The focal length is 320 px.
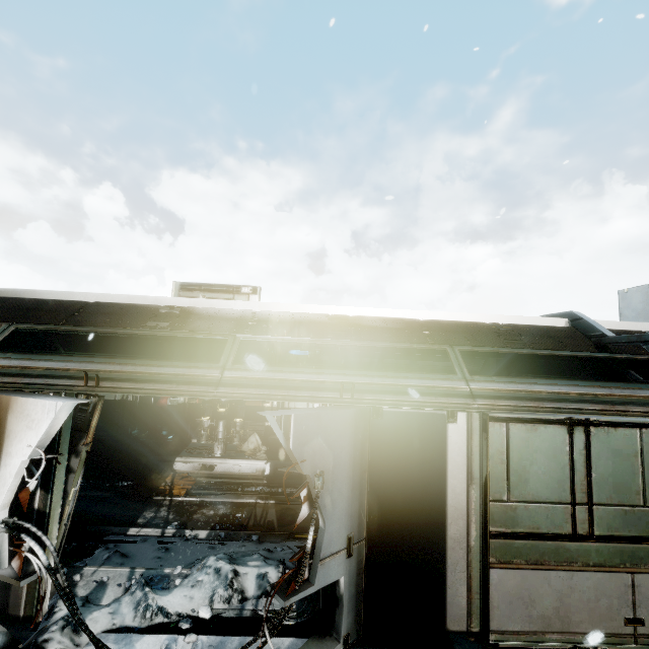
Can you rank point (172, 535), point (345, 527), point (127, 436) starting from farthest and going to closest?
point (127, 436), point (172, 535), point (345, 527)

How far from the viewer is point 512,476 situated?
412 cm

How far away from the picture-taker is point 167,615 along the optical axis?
4012 mm

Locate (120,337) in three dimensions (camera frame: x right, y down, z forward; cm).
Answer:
(-608, 38, 966)

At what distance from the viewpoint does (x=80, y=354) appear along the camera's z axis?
11055 mm

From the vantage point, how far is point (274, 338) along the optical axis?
5352 mm

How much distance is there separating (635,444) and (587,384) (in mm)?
970

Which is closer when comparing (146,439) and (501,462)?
(501,462)

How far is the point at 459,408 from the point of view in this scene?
4.41 meters

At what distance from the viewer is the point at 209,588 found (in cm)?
441

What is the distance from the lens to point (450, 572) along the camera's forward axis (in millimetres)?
4113

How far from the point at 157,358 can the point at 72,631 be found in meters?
8.37

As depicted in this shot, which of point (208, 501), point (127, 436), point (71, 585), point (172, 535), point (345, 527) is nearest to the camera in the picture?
point (345, 527)

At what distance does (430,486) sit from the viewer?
4.21 m

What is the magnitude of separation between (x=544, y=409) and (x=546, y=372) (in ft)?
27.2

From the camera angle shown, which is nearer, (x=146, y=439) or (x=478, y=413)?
(x=478, y=413)

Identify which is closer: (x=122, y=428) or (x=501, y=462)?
(x=501, y=462)

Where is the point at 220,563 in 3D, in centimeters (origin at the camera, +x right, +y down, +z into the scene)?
(-151, 346, 471)

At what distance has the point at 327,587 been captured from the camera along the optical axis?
4184mm

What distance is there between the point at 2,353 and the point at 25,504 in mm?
2473

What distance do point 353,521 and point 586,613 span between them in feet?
10.1

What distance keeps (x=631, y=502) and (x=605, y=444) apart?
0.76 meters

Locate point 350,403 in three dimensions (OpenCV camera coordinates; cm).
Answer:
(35, 106, 438)
